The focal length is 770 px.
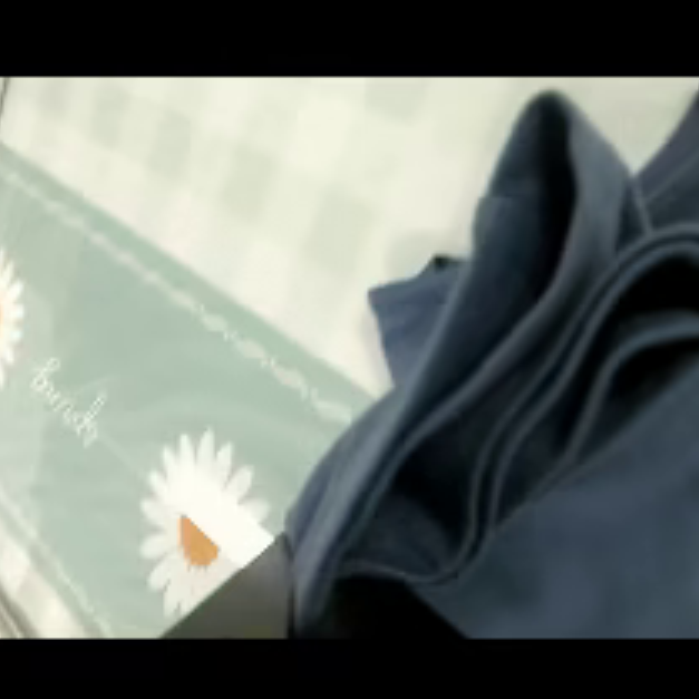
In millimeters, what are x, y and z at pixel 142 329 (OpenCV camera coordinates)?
(-143, -14, 524)

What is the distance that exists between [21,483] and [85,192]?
0.248m

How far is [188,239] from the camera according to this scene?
0.496 metres

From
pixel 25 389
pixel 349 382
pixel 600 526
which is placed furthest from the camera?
pixel 25 389

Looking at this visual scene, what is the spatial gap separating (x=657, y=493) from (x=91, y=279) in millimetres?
430

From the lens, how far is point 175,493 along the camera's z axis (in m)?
0.489

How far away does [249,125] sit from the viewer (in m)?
0.460

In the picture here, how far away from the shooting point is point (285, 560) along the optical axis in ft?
0.543

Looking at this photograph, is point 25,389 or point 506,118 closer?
point 506,118

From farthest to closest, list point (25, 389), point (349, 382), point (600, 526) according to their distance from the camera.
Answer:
point (25, 389) > point (349, 382) > point (600, 526)

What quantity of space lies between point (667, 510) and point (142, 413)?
1.142ft

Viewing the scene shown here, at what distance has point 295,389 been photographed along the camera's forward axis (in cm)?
42.4

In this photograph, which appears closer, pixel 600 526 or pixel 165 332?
pixel 600 526

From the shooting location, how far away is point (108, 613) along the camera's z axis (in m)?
0.534

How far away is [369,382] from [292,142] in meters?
0.146

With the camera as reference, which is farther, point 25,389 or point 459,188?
point 25,389

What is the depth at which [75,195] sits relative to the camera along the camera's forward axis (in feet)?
1.931

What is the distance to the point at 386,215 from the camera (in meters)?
0.390

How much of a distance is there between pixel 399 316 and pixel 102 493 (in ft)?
0.966

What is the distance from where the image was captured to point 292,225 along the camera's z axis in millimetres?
434

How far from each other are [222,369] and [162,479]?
94mm

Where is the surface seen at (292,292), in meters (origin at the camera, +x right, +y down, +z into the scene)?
(-0.032, -0.032, 0.432)

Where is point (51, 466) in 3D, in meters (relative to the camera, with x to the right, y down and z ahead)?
(-0.237, 0.093, 0.593)
